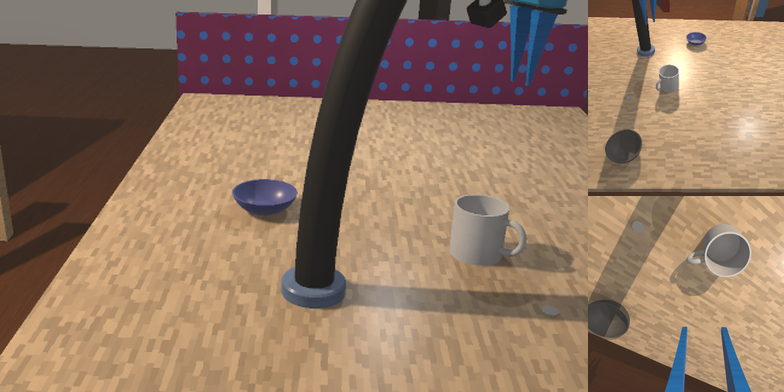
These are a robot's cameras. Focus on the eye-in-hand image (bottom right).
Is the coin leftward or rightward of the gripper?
Left.
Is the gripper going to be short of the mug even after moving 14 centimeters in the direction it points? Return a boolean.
True
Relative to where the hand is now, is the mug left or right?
Right.
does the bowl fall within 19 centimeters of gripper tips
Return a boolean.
False
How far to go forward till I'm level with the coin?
28.1 centimeters.
